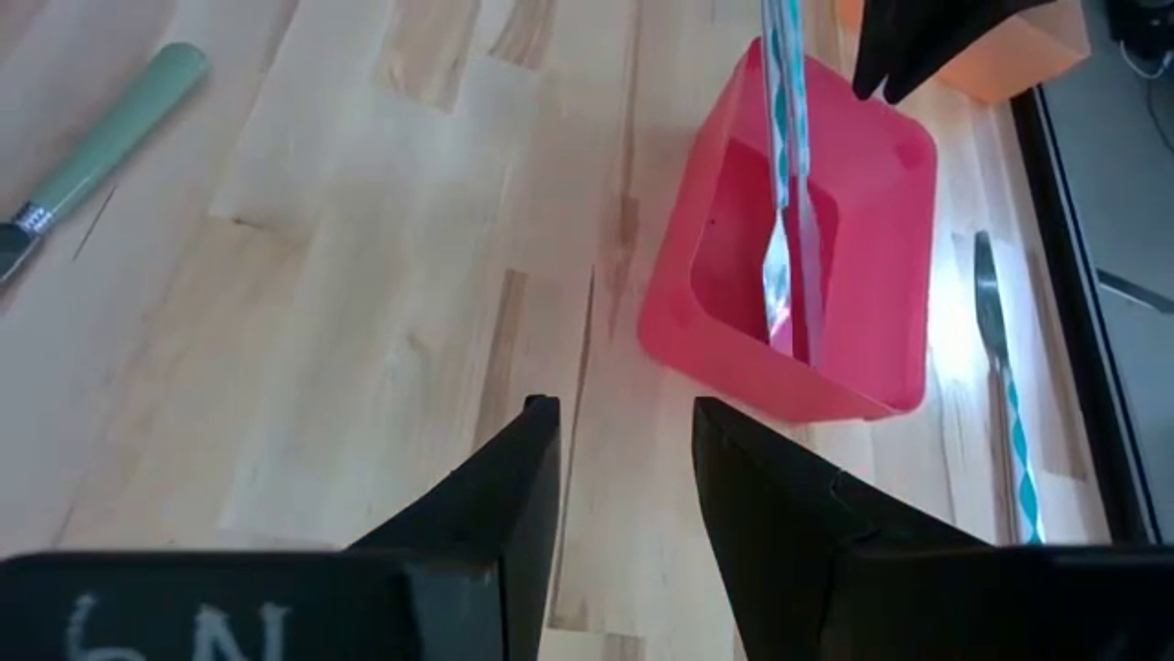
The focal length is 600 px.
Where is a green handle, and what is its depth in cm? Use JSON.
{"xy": [177, 67], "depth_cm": 26.2}
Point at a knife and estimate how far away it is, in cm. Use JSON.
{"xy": [987, 305], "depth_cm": 40.6}
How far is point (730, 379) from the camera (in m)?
0.29
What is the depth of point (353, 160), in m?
0.28
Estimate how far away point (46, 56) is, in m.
0.25
